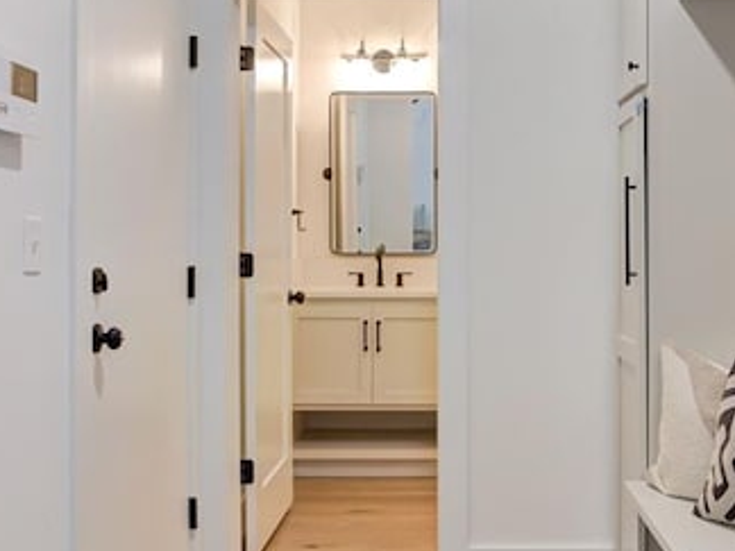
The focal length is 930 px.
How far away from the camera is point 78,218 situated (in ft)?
6.87

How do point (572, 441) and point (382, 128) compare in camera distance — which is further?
point (382, 128)

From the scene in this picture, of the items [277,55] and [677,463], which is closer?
[677,463]

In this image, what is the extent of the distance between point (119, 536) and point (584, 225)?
1.65m

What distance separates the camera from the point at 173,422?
112 inches

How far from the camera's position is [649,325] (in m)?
2.48

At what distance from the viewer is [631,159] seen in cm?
271

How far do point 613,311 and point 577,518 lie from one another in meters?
0.68

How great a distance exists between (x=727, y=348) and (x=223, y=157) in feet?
5.42

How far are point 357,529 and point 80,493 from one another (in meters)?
1.73

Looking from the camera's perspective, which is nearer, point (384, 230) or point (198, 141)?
point (198, 141)

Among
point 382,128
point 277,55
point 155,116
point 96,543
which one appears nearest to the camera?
point 96,543

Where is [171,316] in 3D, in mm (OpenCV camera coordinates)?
(-570, 118, 2808)

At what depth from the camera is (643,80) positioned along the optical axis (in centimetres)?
254

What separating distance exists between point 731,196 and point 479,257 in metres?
0.85

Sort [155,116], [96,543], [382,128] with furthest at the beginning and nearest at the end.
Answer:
[382,128] > [155,116] > [96,543]

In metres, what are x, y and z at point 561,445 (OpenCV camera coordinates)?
(0.63, 0.55, 3.00)

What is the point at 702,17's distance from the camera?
244 centimetres

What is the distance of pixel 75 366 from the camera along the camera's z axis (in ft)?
6.89

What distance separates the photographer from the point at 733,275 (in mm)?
2446

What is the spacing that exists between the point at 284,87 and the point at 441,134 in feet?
3.51

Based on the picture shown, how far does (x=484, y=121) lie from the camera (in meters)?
2.99

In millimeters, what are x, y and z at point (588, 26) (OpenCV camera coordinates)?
(719, -812, 2956)
